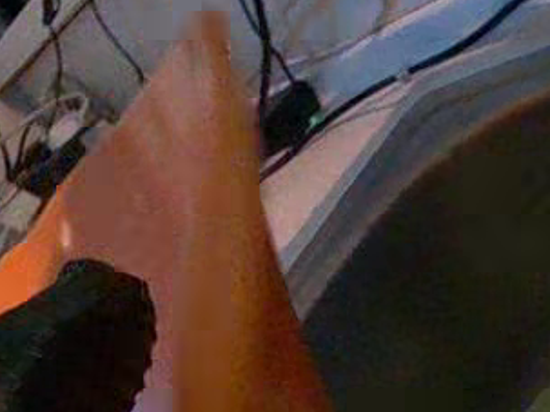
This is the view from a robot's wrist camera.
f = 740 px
Operator: how far away is pixel [49, 111] from the camera in this shot
Measure in cm. Leave out the unit.
Robot: 83.9
Operator: Estimate how far from the lens pixel [549, 142] is. Measure in cm. Leave out the unit.
Robot: 36.8
Operator: Range to pixel [9, 347], in cm? Leave out the unit.
Robot: 7.5
Operator: How distant is pixel [549, 142] from pixel [481, 88], in cm? Leave out the unit.
Robot: 5.0
Operator: Give the depth of pixel [24, 325] relative to the camera. Measure in cm. Leave out the unit.
Robot: 7.9
Operator: What's the depth to pixel [338, 0], in cm? Leave out the unit.
Robot: 54.3
Operator: Quick one: depth of pixel [536, 380], in cm? Leave out the unit.
Robot: 40.1
Operator: Find the distance between pixel [481, 88] and the camera. Measure in cm. Leave out the unit.
Robot: 39.3
